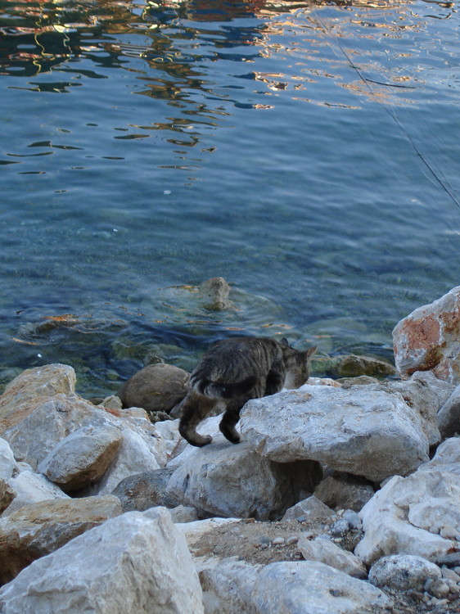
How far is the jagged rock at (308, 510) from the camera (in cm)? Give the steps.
Opposite edges: (284, 514), (334, 514)
True span ≈ 26.2 cm
Apparent span = 334 - 284 = 50 px
Focal length ≈ 820 px
Depth = focal length × true span / apparent span = 820 × 26.2 / 50 = 429.7 cm
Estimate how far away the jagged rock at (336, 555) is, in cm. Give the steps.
Opposite edges: (297, 545), (366, 569)
True span ≈ 31.0 cm
Apparent span = √((366 - 297)² + (569 - 545)²) = 73 px
Depth = focal length × true span / apparent span = 820 × 31.0 / 73 = 348.2 cm
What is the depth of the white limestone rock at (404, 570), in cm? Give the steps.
Opposite edges: (369, 569), (441, 576)
True span ≈ 28.8 cm
Apparent span = √((441 - 369)² + (576 - 569)²) = 72 px
Depth = focal length × true span / apparent span = 820 × 28.8 / 72 = 328.0 cm
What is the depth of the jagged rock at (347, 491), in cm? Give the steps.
Opposite edges: (324, 478), (362, 507)
True span ≈ 27.5 cm
Apparent span = √((362 - 324)² + (507 - 478)²) = 48 px
Depth = focal length × true span / apparent span = 820 × 27.5 / 48 = 469.8 cm
